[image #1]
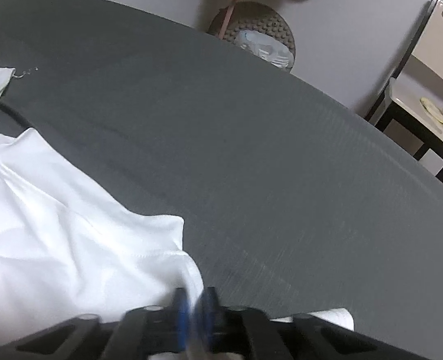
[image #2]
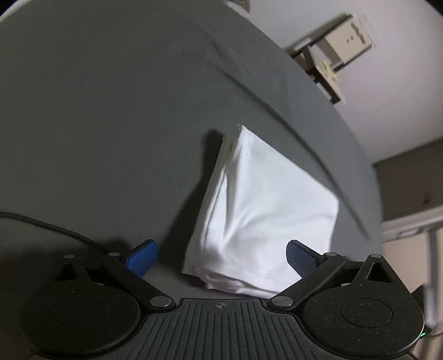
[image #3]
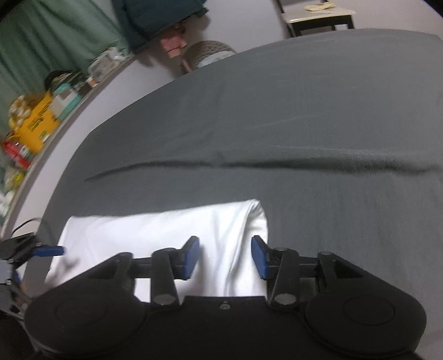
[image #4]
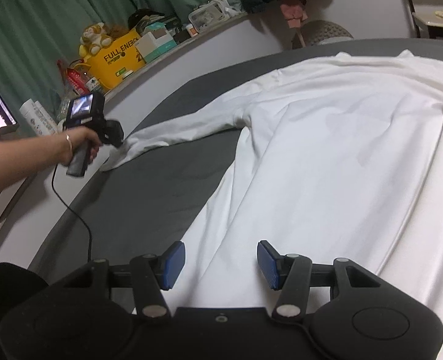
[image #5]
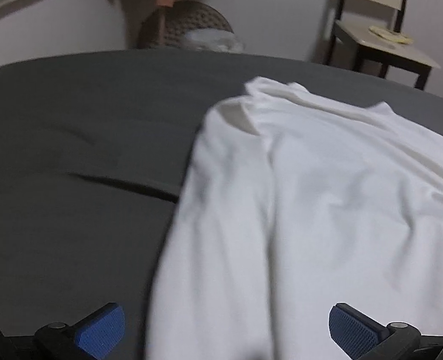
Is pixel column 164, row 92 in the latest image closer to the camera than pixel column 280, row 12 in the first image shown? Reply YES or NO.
YES

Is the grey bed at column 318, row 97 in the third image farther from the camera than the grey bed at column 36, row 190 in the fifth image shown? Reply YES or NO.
NO

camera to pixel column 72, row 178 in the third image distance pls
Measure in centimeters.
55.1 centimetres

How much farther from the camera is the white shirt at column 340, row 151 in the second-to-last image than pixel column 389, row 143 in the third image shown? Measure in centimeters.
7.0 centimetres

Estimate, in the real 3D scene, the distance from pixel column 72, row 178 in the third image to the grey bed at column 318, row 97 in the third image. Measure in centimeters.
71.4 centimetres

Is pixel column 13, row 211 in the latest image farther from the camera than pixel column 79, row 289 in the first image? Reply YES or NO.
YES

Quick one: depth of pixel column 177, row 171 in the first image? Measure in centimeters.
27.1 centimetres

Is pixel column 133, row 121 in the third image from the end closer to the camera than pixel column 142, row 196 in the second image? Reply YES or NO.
NO

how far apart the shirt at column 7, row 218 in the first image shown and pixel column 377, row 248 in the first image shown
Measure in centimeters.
33.1 centimetres

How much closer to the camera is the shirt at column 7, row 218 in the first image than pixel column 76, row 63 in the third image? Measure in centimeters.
86.9 centimetres

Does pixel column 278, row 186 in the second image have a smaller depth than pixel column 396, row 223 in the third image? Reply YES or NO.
NO

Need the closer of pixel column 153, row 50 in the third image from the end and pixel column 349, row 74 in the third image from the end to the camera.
pixel column 349, row 74 in the third image from the end

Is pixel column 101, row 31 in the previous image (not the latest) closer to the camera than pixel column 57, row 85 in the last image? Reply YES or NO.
NO

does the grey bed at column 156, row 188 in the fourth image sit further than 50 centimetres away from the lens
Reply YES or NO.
NO

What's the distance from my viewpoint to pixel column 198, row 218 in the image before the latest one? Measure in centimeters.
26.6 centimetres

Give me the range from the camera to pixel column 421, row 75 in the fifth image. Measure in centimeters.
124.1 centimetres

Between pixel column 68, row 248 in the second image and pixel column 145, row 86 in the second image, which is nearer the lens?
pixel column 68, row 248 in the second image

